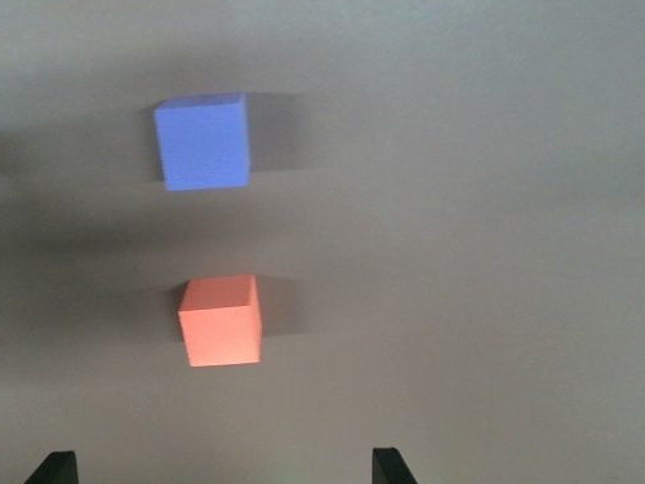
### Is the end effector positioned to the right of the blue block near column 201, row 128? Answer in JSON.
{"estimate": true}

### Which way do you shift the gripper sideways to widen the gap between it and the orange block near column 219, row 315? Answer in JSON.
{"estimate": "right"}

### Is the orange block near column 219, row 315 down or up from the blue block near column 201, row 128 as it appears in the image? Answer in JSON.
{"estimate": "down"}

### Does moving the gripper forward 0.15 m result in the fingertips passing the orange block near column 219, row 315? Answer in JSON.
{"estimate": false}

